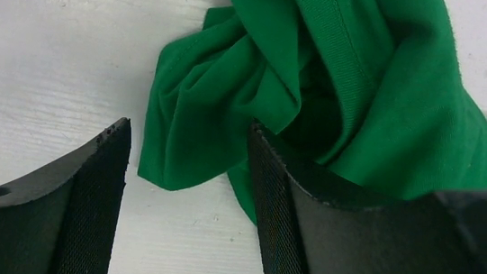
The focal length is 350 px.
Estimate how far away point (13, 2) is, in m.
0.169
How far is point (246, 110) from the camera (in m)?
0.151
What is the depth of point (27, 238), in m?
0.058
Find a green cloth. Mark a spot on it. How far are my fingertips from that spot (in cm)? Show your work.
Where the fingertips would meet: pixel (185, 144), depth ≈ 14.8 cm
Green cloth: pixel (331, 48), depth ≈ 14.5 cm
Ahead = object depth - fingertip depth = 14.5 - 14.8 = -0.3 cm
Right of the fingertips ≈ 6.1 cm
Down from the fingertips ≈ -4.0 cm
Straight-line distance = √(ahead² + right² + down²) = √((-0.3)² + 6.1² + (-4.0)²) = 7.3 cm
